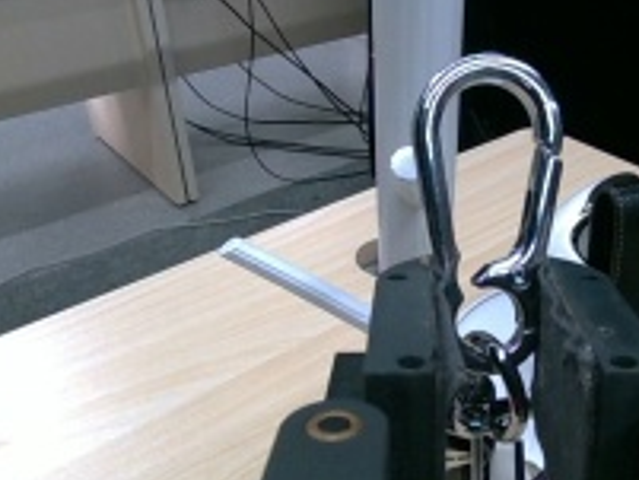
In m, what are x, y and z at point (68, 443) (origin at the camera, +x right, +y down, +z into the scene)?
(-0.122, 0.101, 0.362)

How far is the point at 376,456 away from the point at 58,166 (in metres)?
2.161

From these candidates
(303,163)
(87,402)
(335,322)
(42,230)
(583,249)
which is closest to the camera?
(583,249)

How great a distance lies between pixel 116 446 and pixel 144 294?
0.414ft

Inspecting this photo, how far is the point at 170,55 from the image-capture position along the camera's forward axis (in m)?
1.668

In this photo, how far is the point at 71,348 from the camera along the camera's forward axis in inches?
16.68

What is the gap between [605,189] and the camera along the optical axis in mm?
258

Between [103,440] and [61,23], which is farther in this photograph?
[61,23]

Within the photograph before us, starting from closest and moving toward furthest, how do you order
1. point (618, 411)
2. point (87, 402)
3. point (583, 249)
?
point (618, 411)
point (583, 249)
point (87, 402)

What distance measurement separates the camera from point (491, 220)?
0.514 metres

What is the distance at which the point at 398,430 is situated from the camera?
7.7 cm

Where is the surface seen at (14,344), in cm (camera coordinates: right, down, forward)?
(-17.4, 6.1, 43.0)

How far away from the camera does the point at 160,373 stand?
40.0cm

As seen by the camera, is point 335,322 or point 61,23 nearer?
point 335,322

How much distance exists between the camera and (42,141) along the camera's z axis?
2.239m

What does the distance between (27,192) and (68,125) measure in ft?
1.401

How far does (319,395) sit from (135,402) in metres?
0.097

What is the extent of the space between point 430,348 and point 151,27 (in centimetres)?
164.0

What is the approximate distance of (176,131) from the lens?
1.767 meters

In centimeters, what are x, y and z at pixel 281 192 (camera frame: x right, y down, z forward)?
(-9.4, -12.7, 190.4)

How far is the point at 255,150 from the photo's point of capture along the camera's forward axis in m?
2.114

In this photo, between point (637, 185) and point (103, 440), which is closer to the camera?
point (637, 185)

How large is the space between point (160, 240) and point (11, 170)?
2.019 feet
